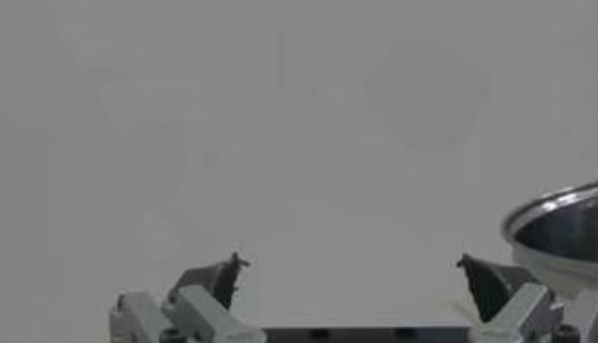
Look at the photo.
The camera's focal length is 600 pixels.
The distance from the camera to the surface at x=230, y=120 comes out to 63.6 cm.
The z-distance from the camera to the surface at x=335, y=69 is 63.3 cm.
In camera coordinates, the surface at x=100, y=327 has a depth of 65.9 cm.
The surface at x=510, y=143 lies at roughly 65.4 cm from the camera.
